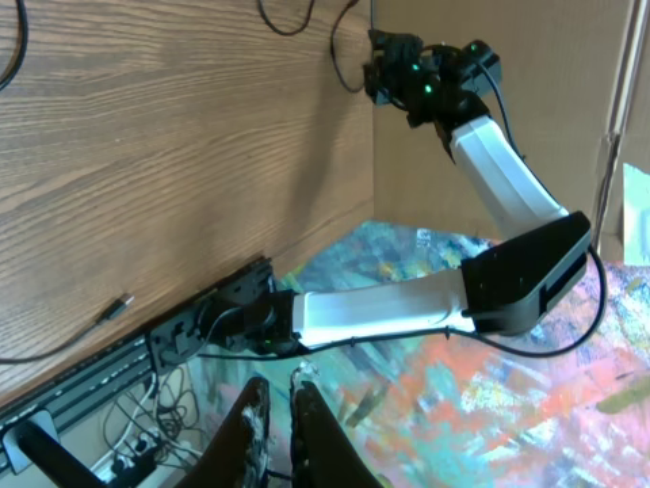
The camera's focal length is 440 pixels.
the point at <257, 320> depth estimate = 20.2in
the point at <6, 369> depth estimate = 15.9in
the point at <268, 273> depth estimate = 27.8in
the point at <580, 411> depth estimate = 38.7in
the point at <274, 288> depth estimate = 28.0in
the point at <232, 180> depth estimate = 24.8in
